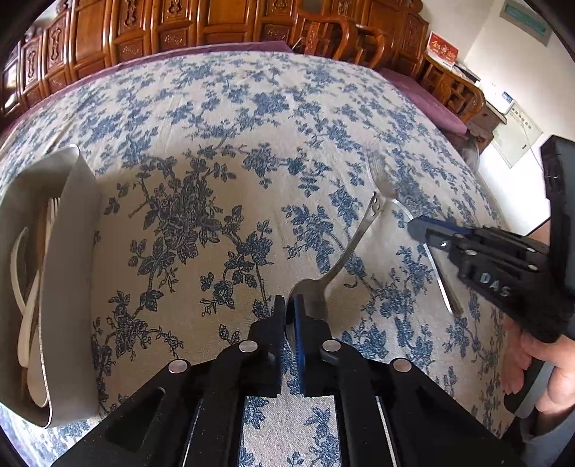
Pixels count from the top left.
What's the distance from my viewpoint to the point at (215, 119)?
1: 229 mm 2: 466 mm
1: 229 mm
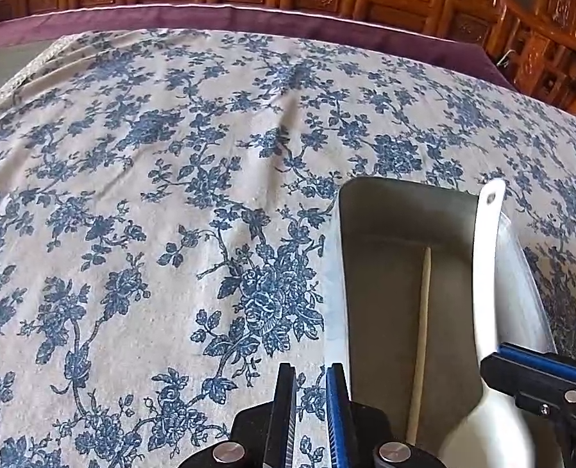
What's the distance from my viewpoint to the point at (424, 261)?
1: 135 mm 2: 267 mm
2: 267 mm
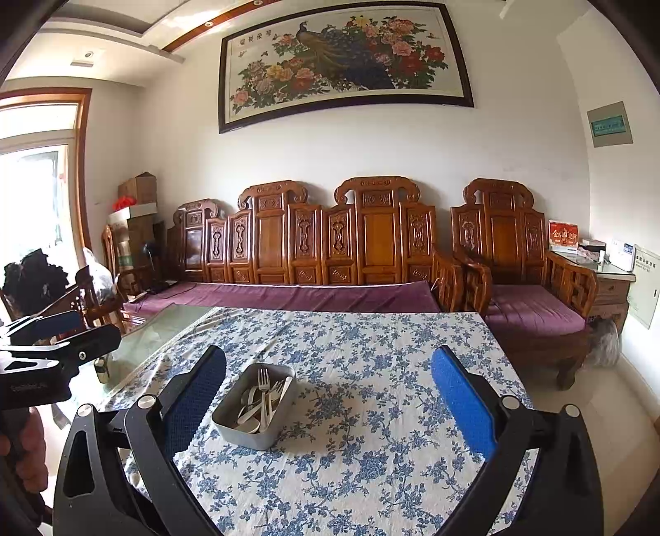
What's the distance from my viewpoint to the point at (399, 311)?
1: 652 mm 2: 1119 mm
2: 1119 mm
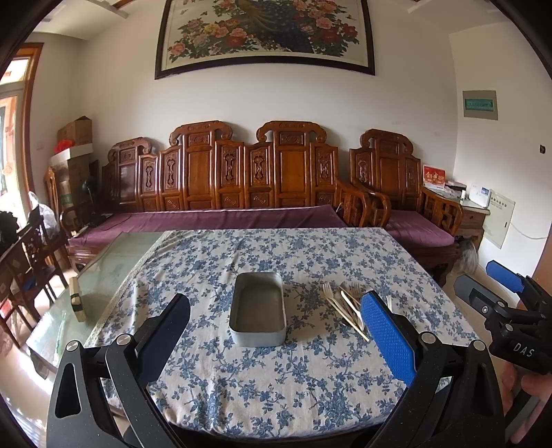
What's the distance from my viewpoint to the point at (233, 180)?
1: 1514 mm 2: 751 mm 3: 372 mm 4: 3052 mm
1: 1514 mm
